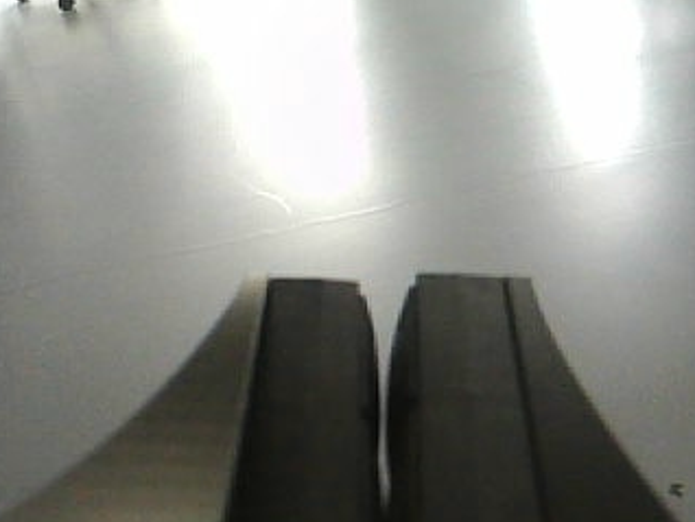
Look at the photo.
1. Checking: how far is the point at (x=293, y=402) from my camera right now? Reply in plain English.
It's 0.10 m away.
2. In this picture, how far from the camera is the point at (x=84, y=169)? Reply in plain English.
2.68 m, roughly.
3. which is deeper the point at (x=206, y=212) or the point at (x=665, y=468)
Reply in plain English.
That would be the point at (x=206, y=212).
4. Depth reading at the point at (x=477, y=127)? Reply in plain English.
Roughly 2.48 m from the viewpoint.
